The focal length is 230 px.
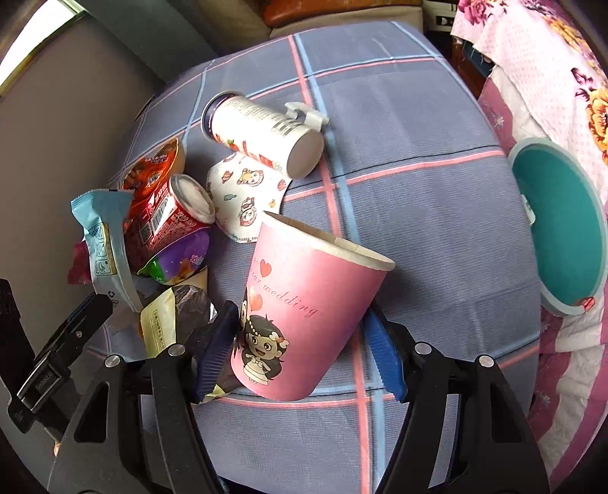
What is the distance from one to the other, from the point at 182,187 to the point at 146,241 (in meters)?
0.055

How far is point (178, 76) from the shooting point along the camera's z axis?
1.192 feet

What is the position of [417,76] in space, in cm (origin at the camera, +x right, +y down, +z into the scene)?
(12.5, -18.0, 17.8)

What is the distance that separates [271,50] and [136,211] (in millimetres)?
307

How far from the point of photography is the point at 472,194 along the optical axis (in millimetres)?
139

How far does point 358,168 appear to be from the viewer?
17.5cm

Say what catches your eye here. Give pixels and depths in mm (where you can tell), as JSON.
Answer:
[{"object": "pink paper cup", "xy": [304, 312], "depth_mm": 86}, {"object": "white strawberry-print bottle", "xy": [262, 133], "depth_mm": 158}, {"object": "red can", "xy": [171, 213], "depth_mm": 160}, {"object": "teal bin", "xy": [566, 232]}, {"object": "light blue packet", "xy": [103, 243], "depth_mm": 142}, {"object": "white cartoon-print wrapper", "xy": [247, 198], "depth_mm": 198}]

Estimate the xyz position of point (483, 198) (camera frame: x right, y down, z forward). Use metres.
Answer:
(0.139, -0.035, 0.135)

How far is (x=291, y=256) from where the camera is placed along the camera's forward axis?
8.6 centimetres

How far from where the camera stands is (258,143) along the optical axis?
16.1 centimetres

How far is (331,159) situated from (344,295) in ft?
0.444

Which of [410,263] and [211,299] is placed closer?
[410,263]

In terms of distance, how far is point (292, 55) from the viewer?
0.820 feet

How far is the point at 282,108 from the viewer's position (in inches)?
8.54

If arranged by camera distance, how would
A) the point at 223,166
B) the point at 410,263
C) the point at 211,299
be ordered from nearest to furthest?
the point at 410,263 < the point at 211,299 < the point at 223,166

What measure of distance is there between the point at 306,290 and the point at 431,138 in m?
0.170

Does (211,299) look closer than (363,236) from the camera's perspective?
No

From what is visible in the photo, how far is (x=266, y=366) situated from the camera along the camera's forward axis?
95 millimetres
